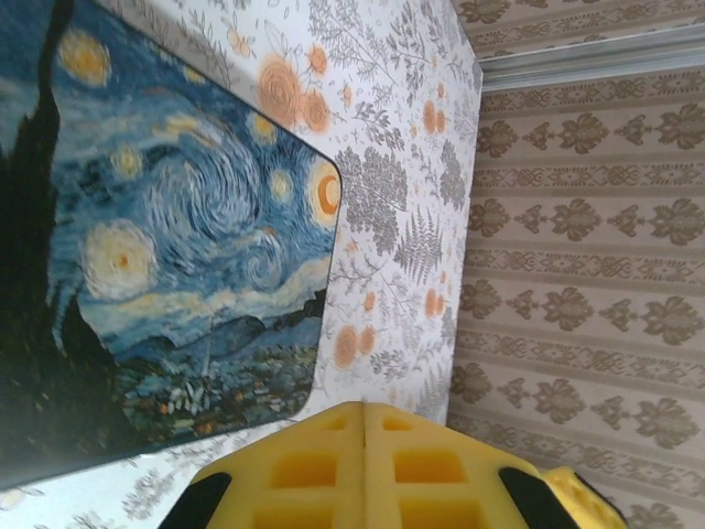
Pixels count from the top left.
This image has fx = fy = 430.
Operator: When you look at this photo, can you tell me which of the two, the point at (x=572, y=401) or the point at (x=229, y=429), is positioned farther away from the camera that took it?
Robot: The point at (x=572, y=401).
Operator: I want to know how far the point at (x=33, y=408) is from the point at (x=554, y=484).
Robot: Approximately 17.6 cm.
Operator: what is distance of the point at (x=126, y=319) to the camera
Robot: Approximately 12.8 cm.
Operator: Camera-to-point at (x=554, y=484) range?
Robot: Approximately 16.5 cm.
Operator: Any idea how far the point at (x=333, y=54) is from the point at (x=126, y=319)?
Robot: Approximately 28.4 cm.
